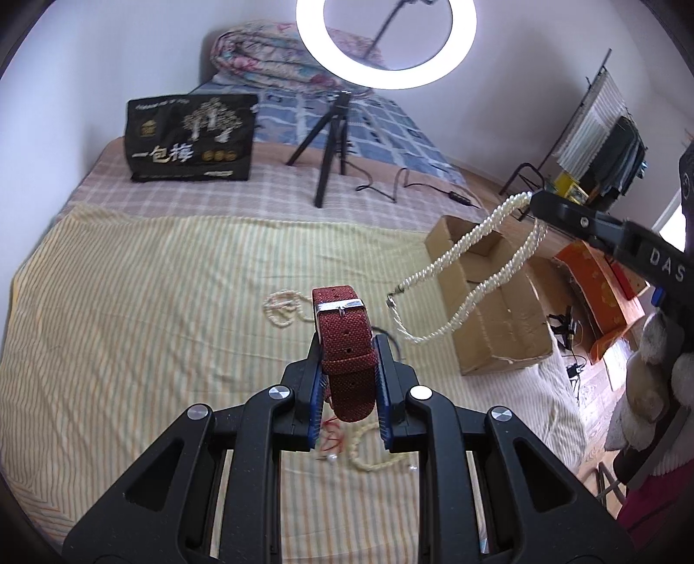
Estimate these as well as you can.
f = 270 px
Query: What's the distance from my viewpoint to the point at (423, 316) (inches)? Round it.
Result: approx. 14 inches
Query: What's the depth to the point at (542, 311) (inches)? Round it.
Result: approx. 14 inches
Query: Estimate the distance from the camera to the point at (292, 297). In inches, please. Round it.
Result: approx. 12 inches
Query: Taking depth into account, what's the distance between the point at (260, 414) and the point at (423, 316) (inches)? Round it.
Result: approx. 13 inches
